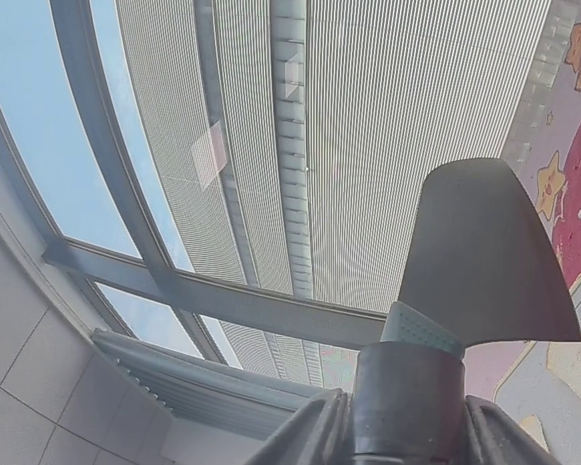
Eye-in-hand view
> Depth of the point at (310, 177) from the viewer in metres?
~1.185 metres
> Can you measure the point at (170, 47) to the point at (257, 416) in metres?
~2.373 metres
> So how far away from us is the point at (170, 47) in this picture in metres?
~1.018 metres
> Of the point at (561, 351) and the point at (196, 186), which one is farther from the camera?
the point at (196, 186)
> How far is the point at (310, 177) located from the point at (493, 212) in metres?
~1.085 metres
